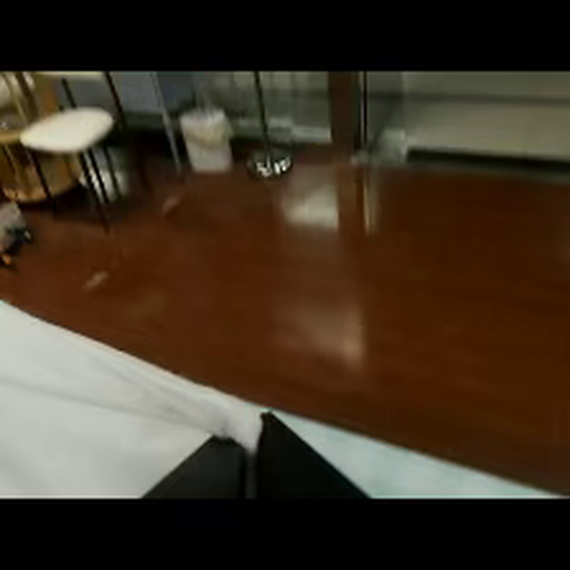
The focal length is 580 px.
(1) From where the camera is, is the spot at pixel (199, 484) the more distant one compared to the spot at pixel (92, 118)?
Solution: no
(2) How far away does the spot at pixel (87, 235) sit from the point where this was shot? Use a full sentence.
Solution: The depth at the spot at pixel (87, 235) is 2.95 m.
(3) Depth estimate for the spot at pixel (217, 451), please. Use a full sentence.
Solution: From the lens, the spot at pixel (217, 451) is about 0.16 m away.
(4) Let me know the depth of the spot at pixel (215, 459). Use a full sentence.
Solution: Relative to the camera, the spot at pixel (215, 459) sits at a depth of 0.15 m.
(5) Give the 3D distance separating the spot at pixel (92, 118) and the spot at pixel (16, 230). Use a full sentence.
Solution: distance from the spot at pixel (92, 118) to the spot at pixel (16, 230) is roughly 0.69 m
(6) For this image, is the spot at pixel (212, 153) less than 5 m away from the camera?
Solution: yes
